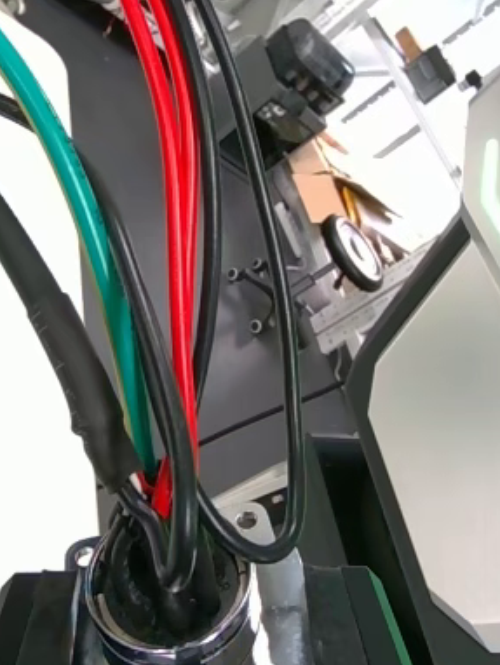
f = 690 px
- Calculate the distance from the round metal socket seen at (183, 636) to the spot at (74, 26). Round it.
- 2.9 m
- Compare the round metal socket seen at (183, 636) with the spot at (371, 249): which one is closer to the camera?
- The round metal socket seen at (183, 636)
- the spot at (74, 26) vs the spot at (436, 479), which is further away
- The spot at (74, 26)
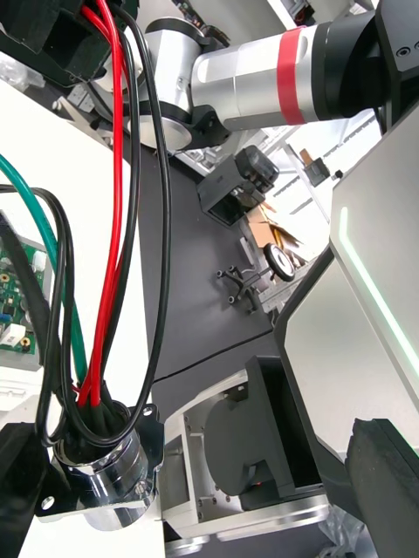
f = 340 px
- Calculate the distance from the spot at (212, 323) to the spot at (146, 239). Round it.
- 0.7 m
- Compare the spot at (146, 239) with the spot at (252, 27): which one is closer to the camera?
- The spot at (146, 239)
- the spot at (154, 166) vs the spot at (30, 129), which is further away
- The spot at (154, 166)
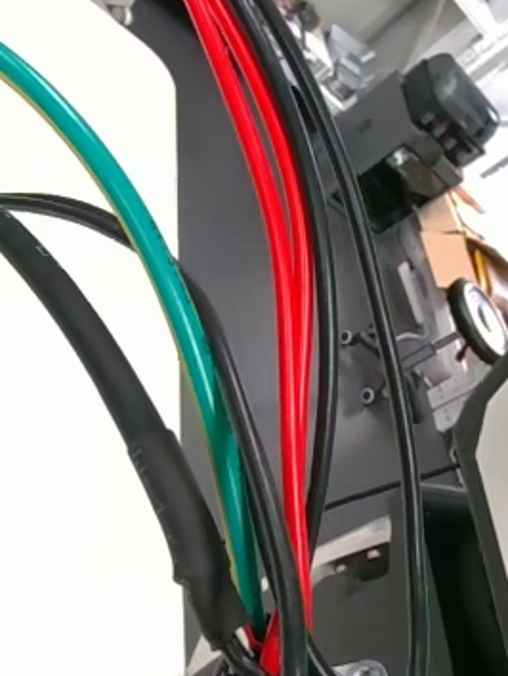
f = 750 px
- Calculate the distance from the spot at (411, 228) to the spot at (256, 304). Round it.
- 1.1 m
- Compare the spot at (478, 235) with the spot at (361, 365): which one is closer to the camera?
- The spot at (361, 365)
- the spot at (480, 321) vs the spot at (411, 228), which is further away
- The spot at (411, 228)
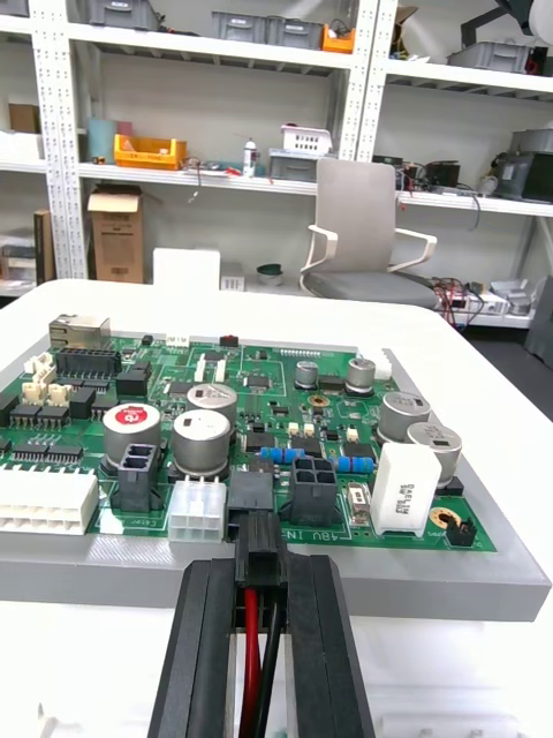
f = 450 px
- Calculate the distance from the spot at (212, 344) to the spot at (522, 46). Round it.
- 2.7 m
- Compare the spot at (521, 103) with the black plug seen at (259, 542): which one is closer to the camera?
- The black plug seen at (259, 542)
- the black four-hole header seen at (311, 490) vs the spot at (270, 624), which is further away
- The black four-hole header seen at (311, 490)
